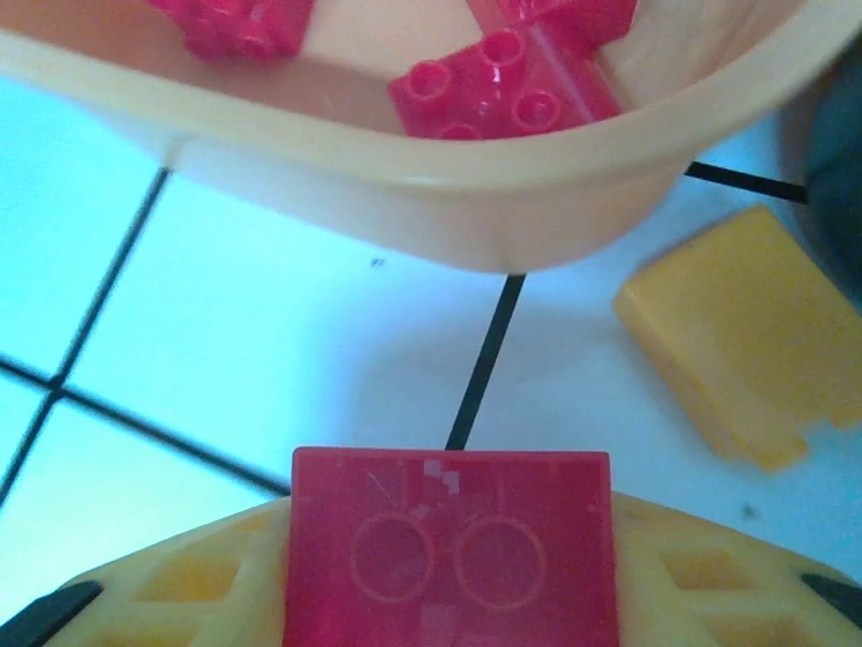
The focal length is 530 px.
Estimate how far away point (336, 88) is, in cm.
13.7
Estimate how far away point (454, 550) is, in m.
0.065
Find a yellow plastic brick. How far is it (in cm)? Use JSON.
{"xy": [734, 330], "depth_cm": 9.6}
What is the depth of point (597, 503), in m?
0.066
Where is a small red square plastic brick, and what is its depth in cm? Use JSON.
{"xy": [451, 546], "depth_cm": 6.5}
